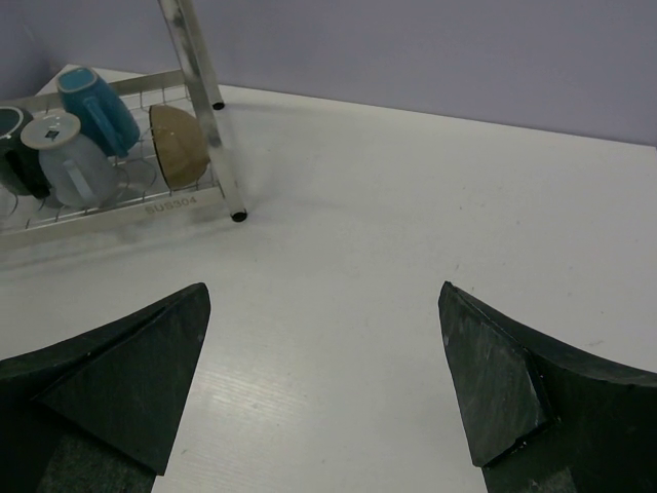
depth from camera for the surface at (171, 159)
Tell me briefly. The surface at (171, 159) is at a depth of 507 mm.
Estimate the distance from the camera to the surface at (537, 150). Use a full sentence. Seen from the camera, the surface at (537, 150) lies at a depth of 648 mm.
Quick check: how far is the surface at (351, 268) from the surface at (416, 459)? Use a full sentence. The distance from the surface at (351, 268) to the surface at (416, 459) is 235 mm.
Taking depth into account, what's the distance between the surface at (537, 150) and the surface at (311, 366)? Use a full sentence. Measured in 3D, the distance from the surface at (537, 150) to the surface at (311, 366) is 494 mm.
